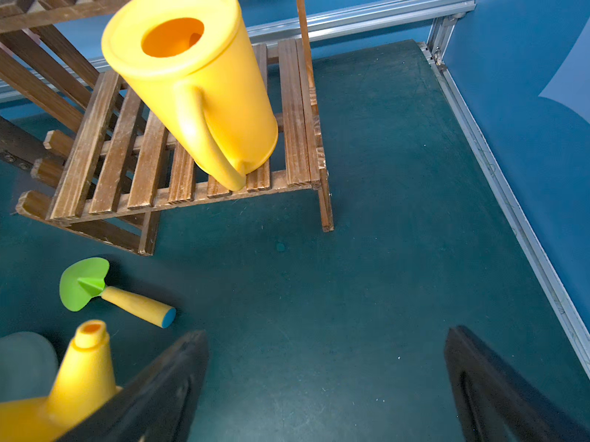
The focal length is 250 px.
Which one is more distant from the lens: the spot at 128,43 or the spot at 267,211? Answer in a sentence.

The farther one is the spot at 267,211.

what is distance of the spot at 476,293 to the camera
(Unit: mm) No need to be exact. Answer in a sentence.

Its depth is about 316 millimeters.

Is the spot at 535,165 at a shallower depth than the spot at 238,66? Yes or no?

No

Determine whether the spot at 363,225 is located at a distance greater than 500 millimeters from the camera. Yes or no?

No

Find the depth of the spot at 380,190. (Unit: mm) No need to be exact. Tell me briefly.

Around 391 millimeters.

Please determine how far apart the spot at 363,225 and the spot at 476,293 are. (Unit: mm) No need to be exact. Tell me briefly.

Looks like 170 millimeters.

